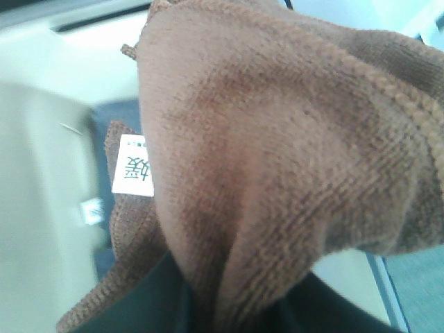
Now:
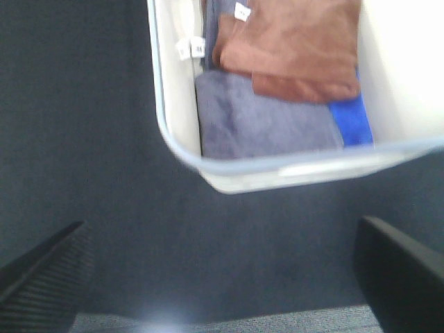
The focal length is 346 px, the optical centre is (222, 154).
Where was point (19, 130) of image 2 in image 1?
out of view
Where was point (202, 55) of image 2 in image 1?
[99, 219]
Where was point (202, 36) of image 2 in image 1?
[99, 193]
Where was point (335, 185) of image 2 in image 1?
out of view
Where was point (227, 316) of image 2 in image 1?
out of view
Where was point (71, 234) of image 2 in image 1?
on the gripper
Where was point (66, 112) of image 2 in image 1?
out of view
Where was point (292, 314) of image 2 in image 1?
out of view
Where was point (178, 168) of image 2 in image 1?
out of view
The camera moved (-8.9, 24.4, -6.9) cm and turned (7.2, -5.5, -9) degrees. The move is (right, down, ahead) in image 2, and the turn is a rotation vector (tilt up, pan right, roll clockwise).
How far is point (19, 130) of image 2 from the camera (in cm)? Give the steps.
Same point in image 1: out of view, so can't triangulate
Depth: about 47.5 cm
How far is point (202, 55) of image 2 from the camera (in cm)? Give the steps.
Same point in image 1: (99, 219)
Lens distortion: small
With the camera's turn undone = (99, 219) rotated by (-7.2, 5.5, 9) degrees = (120, 245)
Parallax in y = 245 - 55 = 190 px
Pixels from centre = 245 - 154 = 91 px
Depth = (focal length * move down - pixels from centre * move ahead) / parallax = (346 * 24.4 - 91 * (-6.9)) / 190 = (8442.4 - (-627.9)) / 190 = 9070.3 / 190 = 47.7 cm
